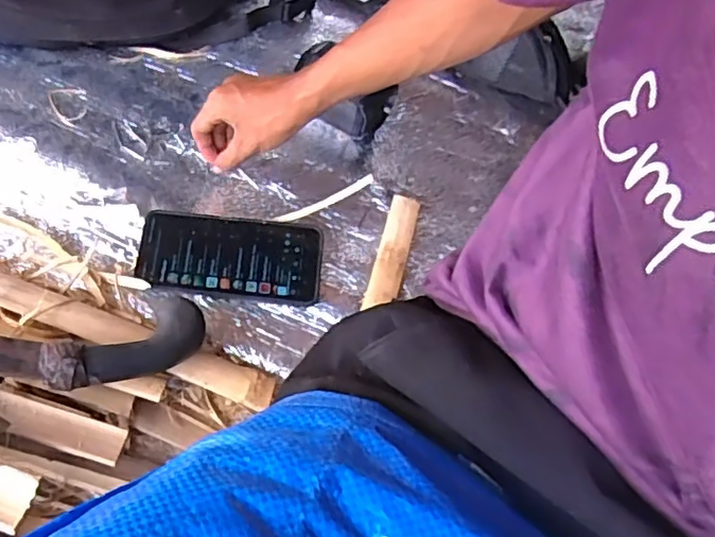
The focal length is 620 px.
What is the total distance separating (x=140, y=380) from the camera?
0.468 meters

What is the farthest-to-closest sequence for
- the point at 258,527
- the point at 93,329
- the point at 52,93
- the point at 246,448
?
1. the point at 52,93
2. the point at 93,329
3. the point at 246,448
4. the point at 258,527

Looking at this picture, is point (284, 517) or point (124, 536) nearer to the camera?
point (124, 536)

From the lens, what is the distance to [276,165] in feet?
2.166

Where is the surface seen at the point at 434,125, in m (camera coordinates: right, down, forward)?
(0.079, -0.164, 0.742)

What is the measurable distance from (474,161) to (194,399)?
406 mm

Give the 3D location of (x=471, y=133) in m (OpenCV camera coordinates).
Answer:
(0.120, -0.155, 0.745)

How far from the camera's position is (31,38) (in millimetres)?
646

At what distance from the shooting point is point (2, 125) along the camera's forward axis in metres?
0.599

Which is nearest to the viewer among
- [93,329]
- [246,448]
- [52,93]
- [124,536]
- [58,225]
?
[124,536]

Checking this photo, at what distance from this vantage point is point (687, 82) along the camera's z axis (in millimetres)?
223

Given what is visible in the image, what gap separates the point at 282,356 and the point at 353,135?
0.898ft

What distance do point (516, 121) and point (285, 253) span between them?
34.6 cm

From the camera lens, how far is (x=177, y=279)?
1.815 ft

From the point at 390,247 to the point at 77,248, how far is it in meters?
0.302

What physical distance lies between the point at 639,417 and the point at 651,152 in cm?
14.8

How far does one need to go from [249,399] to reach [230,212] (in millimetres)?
196

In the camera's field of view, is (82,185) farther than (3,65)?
No

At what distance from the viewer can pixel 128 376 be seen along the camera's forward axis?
17.97 inches

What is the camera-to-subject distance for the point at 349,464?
0.997 feet

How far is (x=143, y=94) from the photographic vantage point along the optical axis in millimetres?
682

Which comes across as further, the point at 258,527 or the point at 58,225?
the point at 58,225

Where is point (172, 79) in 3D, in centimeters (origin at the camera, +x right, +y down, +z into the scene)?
(-22.5, -22.8, 71.3)
